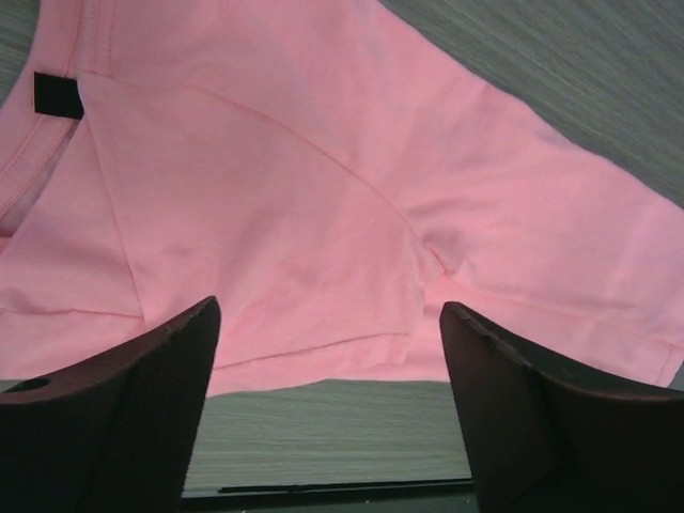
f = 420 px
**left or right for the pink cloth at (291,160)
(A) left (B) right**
(A) left

